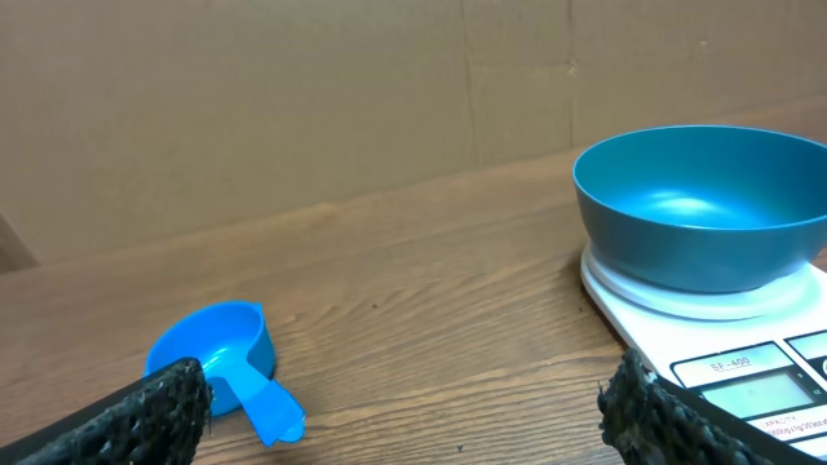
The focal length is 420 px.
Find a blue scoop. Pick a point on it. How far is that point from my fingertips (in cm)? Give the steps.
Where the fingertips would meet: pixel (411, 382), depth ≈ 9.5 cm
Blue scoop: pixel (222, 336), depth ≈ 35.4 cm
Forward = object depth - fingertip depth = 35.4 - 9.5 = 25.9 cm
Right of the fingertips ≈ -16.2 cm
Down from the fingertips ≈ 5.3 cm
Total distance = √(forward² + right² + down²) = √(25.9² + (-16.2)² + 5.3²) = 31.0 cm
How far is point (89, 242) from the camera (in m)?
0.591
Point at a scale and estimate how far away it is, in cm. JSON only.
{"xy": [733, 344], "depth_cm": 25.8}
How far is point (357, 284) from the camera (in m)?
0.421
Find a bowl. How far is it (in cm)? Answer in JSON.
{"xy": [702, 195], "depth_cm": 35.5}
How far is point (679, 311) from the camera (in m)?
0.277
